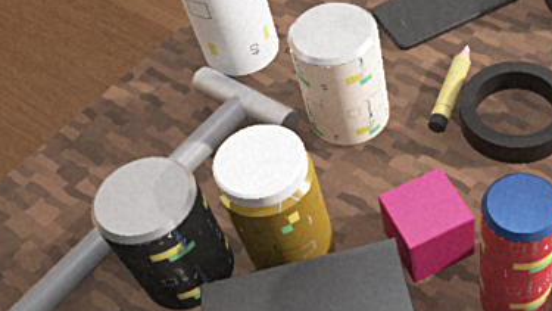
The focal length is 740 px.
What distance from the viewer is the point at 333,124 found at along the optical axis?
0.651 meters

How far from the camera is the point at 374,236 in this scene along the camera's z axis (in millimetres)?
610

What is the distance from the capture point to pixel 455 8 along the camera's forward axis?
74.6cm

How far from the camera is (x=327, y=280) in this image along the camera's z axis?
52.7 cm

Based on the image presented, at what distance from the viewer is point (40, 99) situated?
1.985 metres

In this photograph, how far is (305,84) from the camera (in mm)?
629

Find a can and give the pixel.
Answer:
(340, 72)

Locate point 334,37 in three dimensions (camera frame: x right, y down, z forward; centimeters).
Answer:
(4.8, -9.6, 60.5)

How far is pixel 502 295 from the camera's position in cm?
49.4

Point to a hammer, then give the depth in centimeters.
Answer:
(94, 248), 63.6 centimeters

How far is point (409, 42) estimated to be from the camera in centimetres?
72.9
